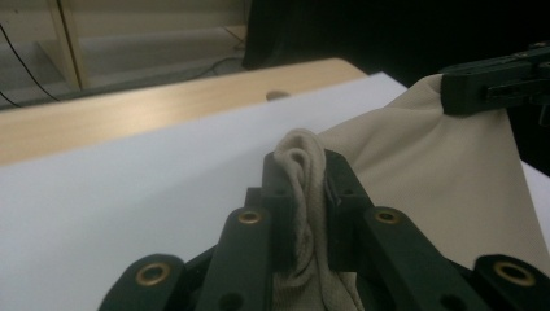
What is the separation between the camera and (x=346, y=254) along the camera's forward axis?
7.6 centimetres

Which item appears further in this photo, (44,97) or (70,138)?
(44,97)

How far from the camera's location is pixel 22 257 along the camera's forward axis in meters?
0.177

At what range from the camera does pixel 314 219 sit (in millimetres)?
87

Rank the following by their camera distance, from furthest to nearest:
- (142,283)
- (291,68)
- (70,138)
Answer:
(291,68), (70,138), (142,283)

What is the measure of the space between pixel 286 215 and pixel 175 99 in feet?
1.085

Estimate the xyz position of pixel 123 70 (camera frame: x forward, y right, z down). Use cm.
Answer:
(148.5, -79.8, -44.9)

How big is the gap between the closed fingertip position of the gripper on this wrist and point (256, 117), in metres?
0.243

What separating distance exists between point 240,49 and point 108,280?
6.628ft

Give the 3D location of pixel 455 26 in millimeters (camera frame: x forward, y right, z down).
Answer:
(796, 521, -368)

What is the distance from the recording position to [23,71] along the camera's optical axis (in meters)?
1.270

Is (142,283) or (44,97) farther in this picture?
(44,97)

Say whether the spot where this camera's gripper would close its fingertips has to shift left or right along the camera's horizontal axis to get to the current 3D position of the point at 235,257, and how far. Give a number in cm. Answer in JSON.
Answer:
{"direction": "left", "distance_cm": 1.9}

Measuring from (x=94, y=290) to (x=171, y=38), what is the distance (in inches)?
79.22

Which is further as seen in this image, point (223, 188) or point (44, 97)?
point (44, 97)

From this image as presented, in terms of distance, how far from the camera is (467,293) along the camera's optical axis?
0.155 feet

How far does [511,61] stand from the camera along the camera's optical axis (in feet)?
0.499

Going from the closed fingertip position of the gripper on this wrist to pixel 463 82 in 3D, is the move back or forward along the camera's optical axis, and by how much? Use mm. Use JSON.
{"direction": "forward", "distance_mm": 32}

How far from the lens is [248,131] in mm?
323

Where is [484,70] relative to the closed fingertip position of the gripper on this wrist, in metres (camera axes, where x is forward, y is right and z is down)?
(0.032, 0.099, -0.050)

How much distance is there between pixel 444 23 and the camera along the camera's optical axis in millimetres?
823

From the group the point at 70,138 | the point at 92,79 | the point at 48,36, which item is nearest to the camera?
the point at 70,138

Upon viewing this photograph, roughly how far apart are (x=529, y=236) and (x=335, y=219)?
174mm

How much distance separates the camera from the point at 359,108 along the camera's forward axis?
0.432m

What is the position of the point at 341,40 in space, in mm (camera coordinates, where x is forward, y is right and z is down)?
(1201, 292, -491)

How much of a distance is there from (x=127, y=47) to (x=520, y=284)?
6.481 ft

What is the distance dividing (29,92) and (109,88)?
30.2cm
